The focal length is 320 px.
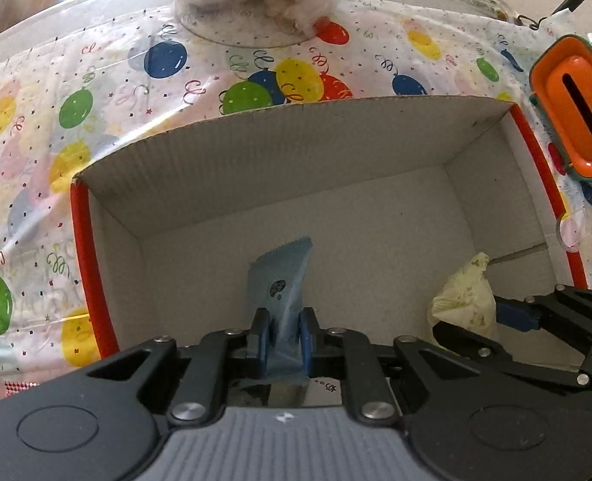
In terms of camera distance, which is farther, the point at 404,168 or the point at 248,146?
the point at 404,168

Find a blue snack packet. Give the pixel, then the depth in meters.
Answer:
[281, 279], 0.156 meters

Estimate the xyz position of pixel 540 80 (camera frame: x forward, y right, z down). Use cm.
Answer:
(31.2, 34.7, -22.3)

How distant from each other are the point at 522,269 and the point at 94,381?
27.4cm

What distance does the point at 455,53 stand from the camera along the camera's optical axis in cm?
33.3

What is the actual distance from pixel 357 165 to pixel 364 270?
7.6 cm

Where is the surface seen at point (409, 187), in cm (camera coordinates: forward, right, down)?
(26.0, 9.6, -4.5)

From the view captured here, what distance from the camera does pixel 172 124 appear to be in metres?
0.239

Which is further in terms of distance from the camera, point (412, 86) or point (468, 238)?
point (412, 86)

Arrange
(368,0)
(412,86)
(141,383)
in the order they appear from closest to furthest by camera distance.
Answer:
(141,383)
(412,86)
(368,0)

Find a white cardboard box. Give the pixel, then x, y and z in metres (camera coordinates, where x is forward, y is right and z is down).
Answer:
[287, 141], at (0.167, -0.004, -0.053)

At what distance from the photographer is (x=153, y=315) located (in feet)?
0.633

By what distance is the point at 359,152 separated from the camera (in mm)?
202

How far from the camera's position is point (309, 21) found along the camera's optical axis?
0.265 metres

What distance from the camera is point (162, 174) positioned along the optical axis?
15.3cm

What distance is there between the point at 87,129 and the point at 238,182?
0.162 metres

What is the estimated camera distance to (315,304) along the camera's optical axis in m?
0.222

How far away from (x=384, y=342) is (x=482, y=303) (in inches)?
3.11

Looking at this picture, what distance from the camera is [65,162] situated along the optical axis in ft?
0.704
